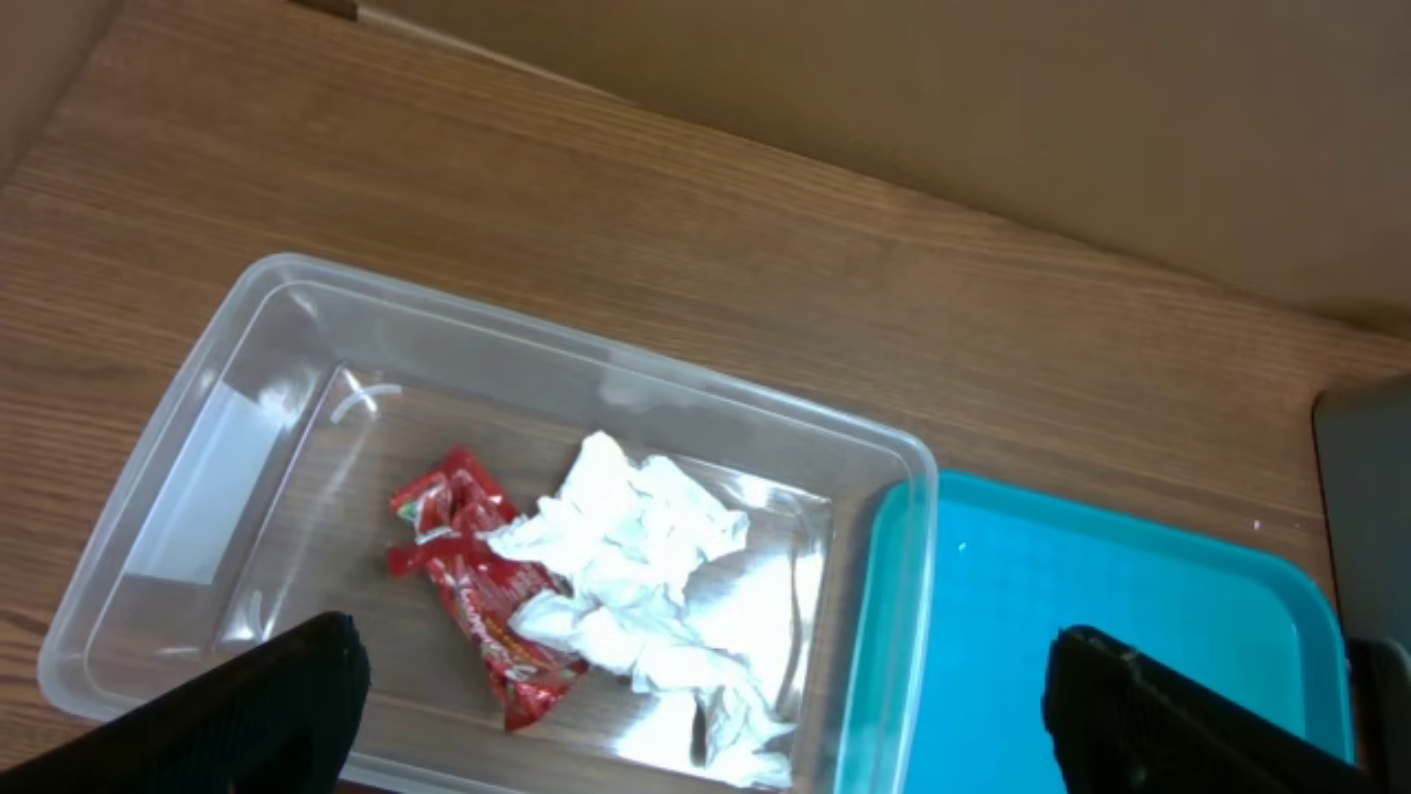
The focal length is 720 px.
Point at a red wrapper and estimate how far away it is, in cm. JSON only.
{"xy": [477, 596], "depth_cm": 33.3}
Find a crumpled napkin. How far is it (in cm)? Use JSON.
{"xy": [640, 561], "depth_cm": 37.1}
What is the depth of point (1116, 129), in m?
0.418
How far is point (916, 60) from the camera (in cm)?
40.7
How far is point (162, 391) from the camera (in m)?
0.373
